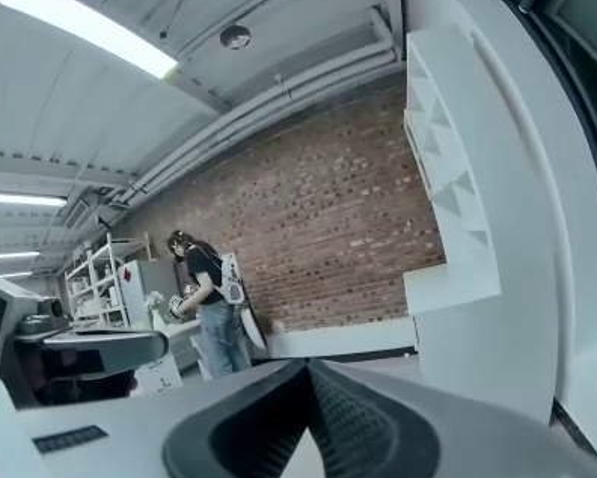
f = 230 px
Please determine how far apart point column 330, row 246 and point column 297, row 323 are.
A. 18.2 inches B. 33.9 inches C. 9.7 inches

B.

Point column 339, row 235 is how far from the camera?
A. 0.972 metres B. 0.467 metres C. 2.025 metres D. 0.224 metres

C.

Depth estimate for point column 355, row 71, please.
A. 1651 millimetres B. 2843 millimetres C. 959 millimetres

A.

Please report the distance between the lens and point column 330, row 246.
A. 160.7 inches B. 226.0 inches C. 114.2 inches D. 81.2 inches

D.

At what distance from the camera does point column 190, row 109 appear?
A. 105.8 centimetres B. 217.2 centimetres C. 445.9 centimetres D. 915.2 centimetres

B.

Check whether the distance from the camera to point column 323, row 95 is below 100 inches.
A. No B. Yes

B.

